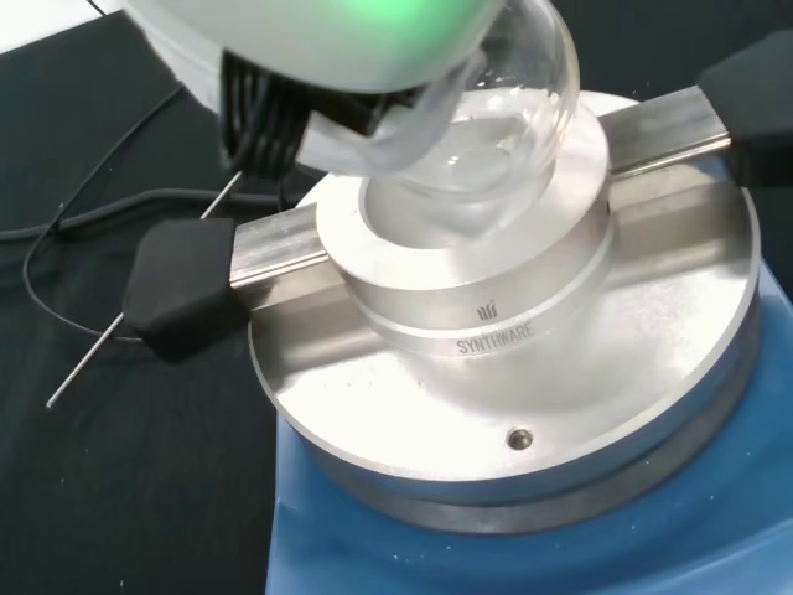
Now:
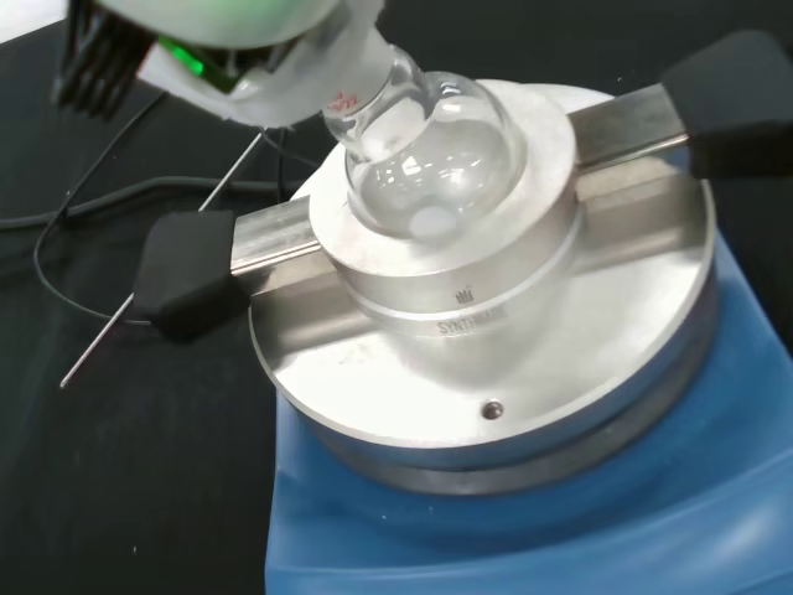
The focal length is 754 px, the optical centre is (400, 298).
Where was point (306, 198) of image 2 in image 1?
[313, 206]
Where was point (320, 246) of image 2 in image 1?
[328, 256]
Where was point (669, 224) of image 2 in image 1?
[710, 236]
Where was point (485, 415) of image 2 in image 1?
[511, 445]
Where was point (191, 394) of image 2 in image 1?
[185, 417]
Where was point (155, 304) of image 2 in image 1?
[146, 318]
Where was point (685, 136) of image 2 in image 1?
[727, 141]
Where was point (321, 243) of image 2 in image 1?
[329, 253]
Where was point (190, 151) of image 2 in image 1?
[188, 163]
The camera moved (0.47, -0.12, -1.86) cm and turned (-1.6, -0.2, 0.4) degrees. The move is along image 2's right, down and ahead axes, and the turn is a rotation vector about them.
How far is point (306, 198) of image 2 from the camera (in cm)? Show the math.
Same point in image 1: (313, 206)
Lens distortion: small
With the camera's turn undone = (313, 206) rotated by (1.6, 0.2, -0.4) degrees = (315, 185)
Shift in y = 185 − 198 = -13 px
Pixels from centre = 185 − 298 = -113 px
Depth = (focal length × move down − pixels from centre × move ahead) ÷ shift = (754 × (-0.12) − (-113) × (-1.86)) ÷ (-13) = (-90.48 − 210.18) ÷ (-13) = -300.66 ÷ (-13) = 23.1 cm
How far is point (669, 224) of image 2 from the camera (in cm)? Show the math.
Same point in image 1: (710, 236)
Lens distortion: small
With the camera's turn undone = (710, 236) rotated by (1.6, 0.2, -0.4) degrees = (713, 212)
Shift in x = 713 − 669 = 44 px
Pixels from centre = 713 − 400 = 313 px
Depth = (focal length × move right − pixels from centre × move ahead) ÷ shift = (754 × 0.47 − 313 × (-1.86)) ÷ 44 = (354.38 − (-582.18)) ÷ 44 = 936.56 ÷ 44 = 21.3 cm
